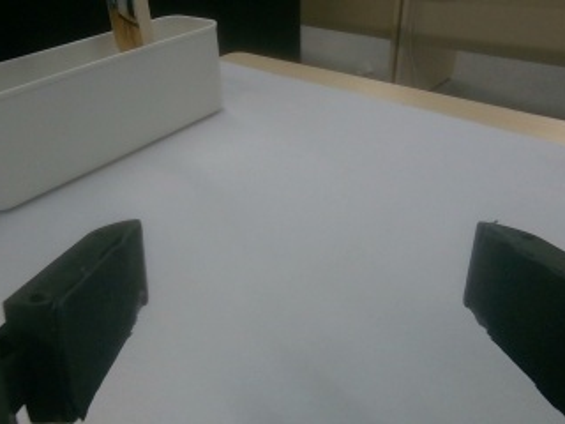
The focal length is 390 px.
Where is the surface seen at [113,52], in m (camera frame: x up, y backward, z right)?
(0.178, -0.418, -0.188)

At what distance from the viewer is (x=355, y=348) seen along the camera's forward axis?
20.4 centimetres

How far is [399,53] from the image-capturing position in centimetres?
178.1

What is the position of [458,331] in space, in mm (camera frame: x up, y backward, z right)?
(-64, -208, 94)

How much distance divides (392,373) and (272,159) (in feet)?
0.719

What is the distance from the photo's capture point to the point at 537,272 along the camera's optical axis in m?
0.076

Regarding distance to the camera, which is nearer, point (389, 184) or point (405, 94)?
point (389, 184)

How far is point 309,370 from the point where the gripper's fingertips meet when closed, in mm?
113

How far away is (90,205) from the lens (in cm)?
32.1

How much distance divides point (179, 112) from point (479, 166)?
291 mm

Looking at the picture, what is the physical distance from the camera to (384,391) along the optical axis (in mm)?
186

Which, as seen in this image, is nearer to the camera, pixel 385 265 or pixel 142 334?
pixel 142 334

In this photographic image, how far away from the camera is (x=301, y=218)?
0.954 feet

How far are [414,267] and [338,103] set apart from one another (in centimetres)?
25.5

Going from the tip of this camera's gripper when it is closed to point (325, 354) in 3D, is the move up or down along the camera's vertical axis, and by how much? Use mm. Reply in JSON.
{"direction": "down", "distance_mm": 68}

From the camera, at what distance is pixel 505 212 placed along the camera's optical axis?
27.8 cm

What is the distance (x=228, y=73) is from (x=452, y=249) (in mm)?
411

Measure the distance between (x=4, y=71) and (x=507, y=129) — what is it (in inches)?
19.88

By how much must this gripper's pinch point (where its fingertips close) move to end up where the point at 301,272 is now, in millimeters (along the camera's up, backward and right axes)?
(-33, -135, 7)

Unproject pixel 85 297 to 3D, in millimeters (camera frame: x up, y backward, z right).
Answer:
(-15, -64, -33)

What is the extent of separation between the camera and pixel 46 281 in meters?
0.062

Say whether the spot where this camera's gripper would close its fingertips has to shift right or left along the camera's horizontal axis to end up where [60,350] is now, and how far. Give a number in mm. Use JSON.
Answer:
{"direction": "left", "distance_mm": 39}

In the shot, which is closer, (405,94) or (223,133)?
(223,133)

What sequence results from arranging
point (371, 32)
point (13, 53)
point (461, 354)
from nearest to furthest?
point (461, 354)
point (13, 53)
point (371, 32)

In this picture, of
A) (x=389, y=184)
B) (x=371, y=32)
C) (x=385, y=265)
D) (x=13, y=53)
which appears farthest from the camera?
(x=371, y=32)

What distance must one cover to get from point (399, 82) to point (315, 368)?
1.916m

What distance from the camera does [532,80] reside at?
2.094 m
